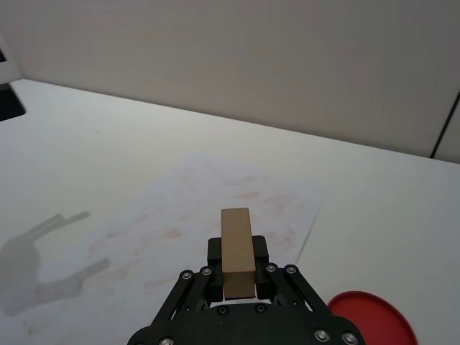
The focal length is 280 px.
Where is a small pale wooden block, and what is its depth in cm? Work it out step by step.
Location: (238, 264)
Opposite edges: (236, 209), (239, 298)
Span in the image = sqrt((239 - 236)**2 + (298 - 209)**2) = 89 px
Actual span ~ 5.2 cm
Depth = focal length * actual span / span in the image = 280 * 5.2 / 89 = 16.4 cm
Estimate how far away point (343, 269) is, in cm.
26.2
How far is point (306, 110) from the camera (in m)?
0.454
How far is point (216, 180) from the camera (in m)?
0.378
